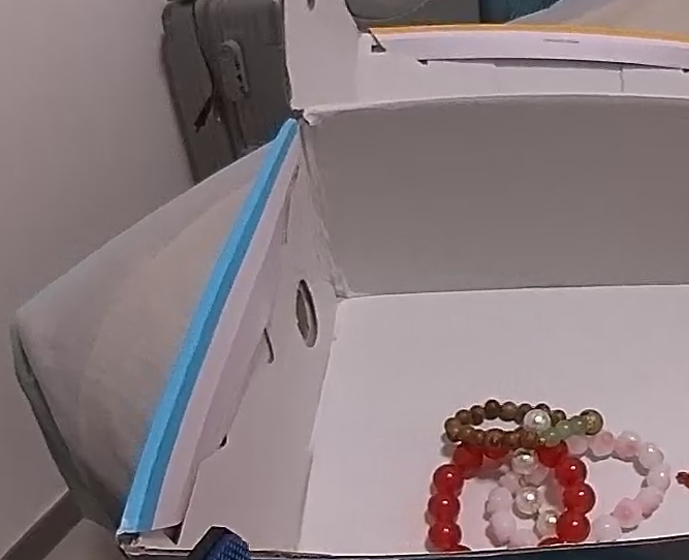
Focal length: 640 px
Seen from the camera, point (43, 325) lies at a depth of 0.495 m.
Measured from the camera, the farther of point (186, 106) and point (493, 541) is point (186, 106).
As the crow flies, point (592, 82) to point (680, 272) is 0.232 m.
In the real scene, point (493, 541) and point (43, 325) are separated by 0.414 m, point to point.
